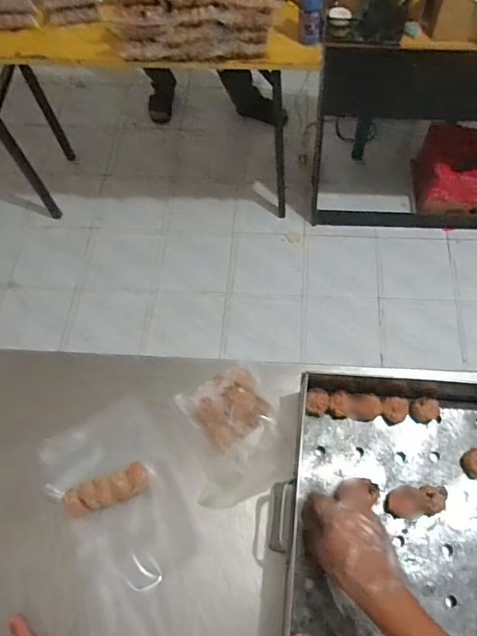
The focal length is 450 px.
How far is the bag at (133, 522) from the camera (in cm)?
68.9
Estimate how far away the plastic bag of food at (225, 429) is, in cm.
71.5
